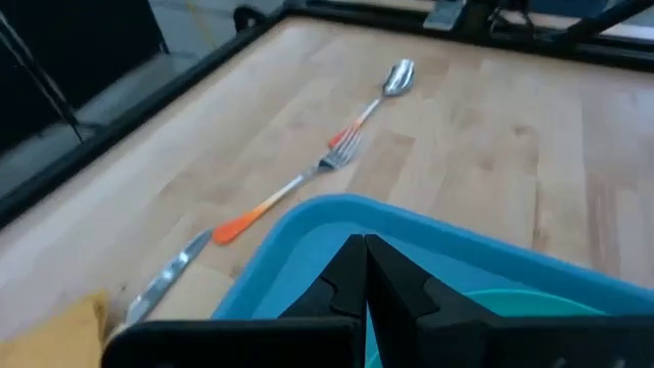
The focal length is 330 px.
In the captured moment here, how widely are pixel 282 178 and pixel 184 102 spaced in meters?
0.226

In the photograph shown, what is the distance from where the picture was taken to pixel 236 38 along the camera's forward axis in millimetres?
600

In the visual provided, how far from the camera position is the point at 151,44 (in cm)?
244.5

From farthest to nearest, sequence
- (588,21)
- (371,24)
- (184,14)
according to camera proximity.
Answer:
1. (184,14)
2. (371,24)
3. (588,21)

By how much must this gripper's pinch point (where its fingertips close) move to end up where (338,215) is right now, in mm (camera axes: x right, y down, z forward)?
(-1, 8, 219)

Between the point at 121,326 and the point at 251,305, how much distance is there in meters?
0.108

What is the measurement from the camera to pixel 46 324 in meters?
0.245

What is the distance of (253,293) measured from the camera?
272mm

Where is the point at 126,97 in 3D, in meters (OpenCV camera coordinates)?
(-1.340, -0.593, 2.160)

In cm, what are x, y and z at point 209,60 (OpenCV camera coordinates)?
(-19.8, -21.0, 54.6)

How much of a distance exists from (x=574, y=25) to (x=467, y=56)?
0.529 feet

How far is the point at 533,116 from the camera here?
437 millimetres

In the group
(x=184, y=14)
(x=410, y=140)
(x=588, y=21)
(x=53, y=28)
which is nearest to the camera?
(x=410, y=140)

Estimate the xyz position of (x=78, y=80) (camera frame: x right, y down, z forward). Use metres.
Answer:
(-1.535, -0.655, 1.996)

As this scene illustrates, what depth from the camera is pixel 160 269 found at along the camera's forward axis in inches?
11.93

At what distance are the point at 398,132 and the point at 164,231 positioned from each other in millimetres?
294

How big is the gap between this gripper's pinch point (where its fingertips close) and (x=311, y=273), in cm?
19.4

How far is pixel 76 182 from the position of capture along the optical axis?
1.256 feet

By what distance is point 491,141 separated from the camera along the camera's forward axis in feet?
1.330

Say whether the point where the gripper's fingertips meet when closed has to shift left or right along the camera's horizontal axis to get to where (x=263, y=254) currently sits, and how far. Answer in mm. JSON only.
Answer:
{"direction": "left", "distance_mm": 67}

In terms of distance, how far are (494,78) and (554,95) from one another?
0.280 feet

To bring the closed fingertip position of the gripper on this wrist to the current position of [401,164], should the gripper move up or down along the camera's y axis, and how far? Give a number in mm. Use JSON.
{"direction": "up", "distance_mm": 46}

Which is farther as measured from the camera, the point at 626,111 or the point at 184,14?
the point at 184,14

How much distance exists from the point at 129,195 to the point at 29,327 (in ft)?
0.478

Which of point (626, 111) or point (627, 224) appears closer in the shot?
point (627, 224)

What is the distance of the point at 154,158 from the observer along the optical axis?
1.332ft
